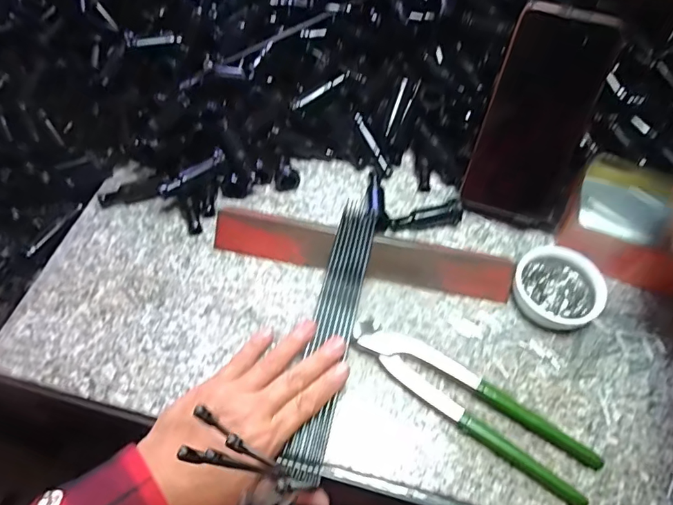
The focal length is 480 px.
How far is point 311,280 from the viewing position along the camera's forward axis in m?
0.42

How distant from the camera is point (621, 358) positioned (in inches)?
15.42

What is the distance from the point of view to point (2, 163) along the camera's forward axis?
17.82 inches

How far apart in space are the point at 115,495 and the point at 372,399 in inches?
7.15

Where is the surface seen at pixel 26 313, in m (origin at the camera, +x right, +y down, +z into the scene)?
(-0.250, 0.050, 0.391)

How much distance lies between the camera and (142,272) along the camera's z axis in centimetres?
41.8

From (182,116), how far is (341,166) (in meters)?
0.16

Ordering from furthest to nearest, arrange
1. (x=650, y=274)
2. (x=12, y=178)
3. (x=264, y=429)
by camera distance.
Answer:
(x=12, y=178) → (x=650, y=274) → (x=264, y=429)

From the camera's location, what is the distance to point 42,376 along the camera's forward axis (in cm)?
36.2

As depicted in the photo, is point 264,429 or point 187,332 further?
point 187,332

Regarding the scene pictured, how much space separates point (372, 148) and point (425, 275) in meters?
0.15

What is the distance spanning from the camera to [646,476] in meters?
0.34

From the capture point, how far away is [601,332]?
1.324 ft

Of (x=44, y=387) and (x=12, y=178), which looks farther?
(x=12, y=178)

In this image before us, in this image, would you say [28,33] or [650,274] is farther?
[28,33]

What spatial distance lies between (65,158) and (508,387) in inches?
17.90

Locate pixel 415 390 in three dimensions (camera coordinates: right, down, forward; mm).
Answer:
(61, 106, 365)

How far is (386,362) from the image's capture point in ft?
1.22

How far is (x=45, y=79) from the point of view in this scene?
47.3cm

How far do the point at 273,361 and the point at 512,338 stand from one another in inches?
7.79

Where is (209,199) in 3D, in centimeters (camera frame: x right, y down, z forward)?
(-11.8, -4.8, 45.3)

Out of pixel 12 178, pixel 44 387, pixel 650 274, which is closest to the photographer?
pixel 44 387

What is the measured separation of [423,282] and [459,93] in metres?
0.19
